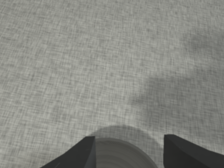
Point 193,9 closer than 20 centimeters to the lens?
No.
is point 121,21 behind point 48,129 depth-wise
Yes.
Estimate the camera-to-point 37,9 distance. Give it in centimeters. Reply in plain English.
Maybe 32.7 centimeters.
